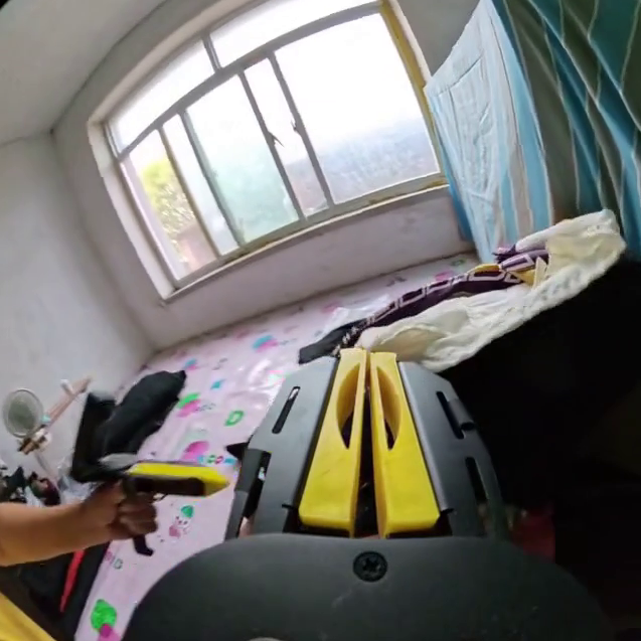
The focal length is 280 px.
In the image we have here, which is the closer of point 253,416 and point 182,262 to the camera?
point 253,416

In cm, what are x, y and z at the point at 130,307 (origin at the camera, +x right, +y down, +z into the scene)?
(-183.9, -15.6, 242.2)

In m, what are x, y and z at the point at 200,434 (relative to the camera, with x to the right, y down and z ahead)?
(-0.548, 0.489, 1.145)

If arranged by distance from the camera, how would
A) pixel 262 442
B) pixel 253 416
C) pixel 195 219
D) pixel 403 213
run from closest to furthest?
1. pixel 262 442
2. pixel 253 416
3. pixel 403 213
4. pixel 195 219

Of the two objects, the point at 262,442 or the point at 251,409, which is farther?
the point at 251,409

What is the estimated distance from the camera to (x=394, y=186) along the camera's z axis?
161.6 cm

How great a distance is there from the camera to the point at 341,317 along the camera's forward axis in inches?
57.07

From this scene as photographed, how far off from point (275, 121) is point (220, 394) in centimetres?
169.9

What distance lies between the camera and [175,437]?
1.209 metres

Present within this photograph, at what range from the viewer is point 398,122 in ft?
4.746

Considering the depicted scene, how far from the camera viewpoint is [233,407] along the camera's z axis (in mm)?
1209

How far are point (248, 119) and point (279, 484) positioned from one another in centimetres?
218.0

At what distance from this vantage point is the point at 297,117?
61.85 inches

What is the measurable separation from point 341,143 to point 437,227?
2.651ft

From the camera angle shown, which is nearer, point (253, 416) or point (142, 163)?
point (253, 416)

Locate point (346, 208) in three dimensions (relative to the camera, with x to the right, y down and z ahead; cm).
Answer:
(15.5, -73.0, 176.6)

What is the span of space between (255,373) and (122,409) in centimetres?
74.4

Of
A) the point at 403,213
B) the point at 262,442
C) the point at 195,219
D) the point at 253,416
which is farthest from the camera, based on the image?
the point at 195,219

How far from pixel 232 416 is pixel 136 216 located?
6.565ft

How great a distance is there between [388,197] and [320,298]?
78.2 centimetres

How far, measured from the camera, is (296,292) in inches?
77.35

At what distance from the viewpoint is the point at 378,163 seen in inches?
63.37

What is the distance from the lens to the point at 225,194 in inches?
77.03
